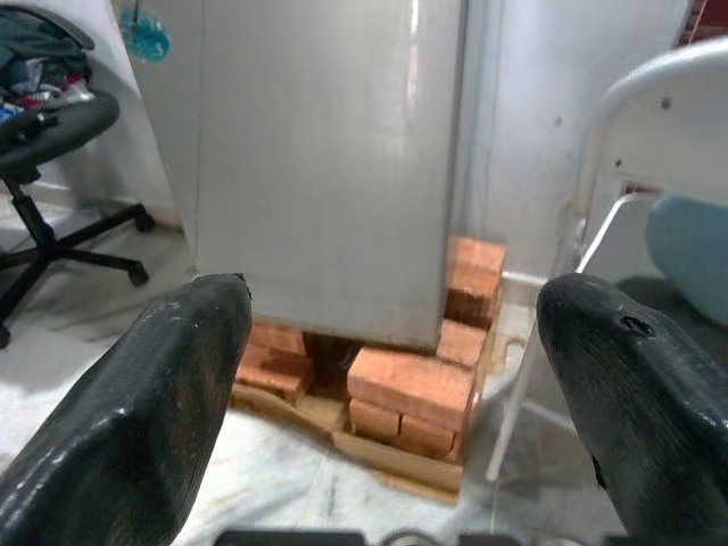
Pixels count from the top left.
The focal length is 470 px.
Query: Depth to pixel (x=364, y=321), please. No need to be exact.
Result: Approximately 31 in.
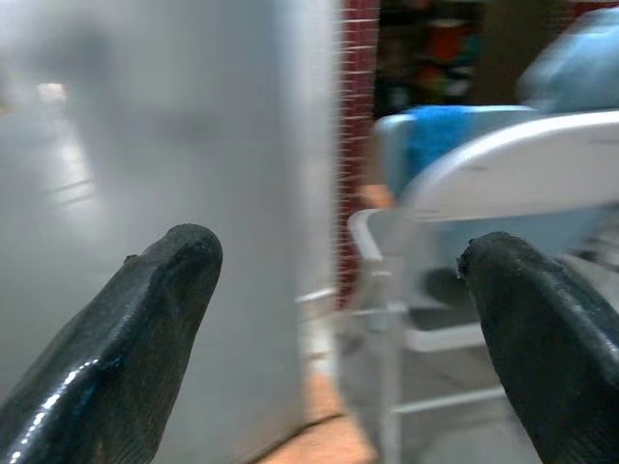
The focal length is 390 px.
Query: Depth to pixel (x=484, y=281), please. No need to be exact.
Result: Approximately 4 in.
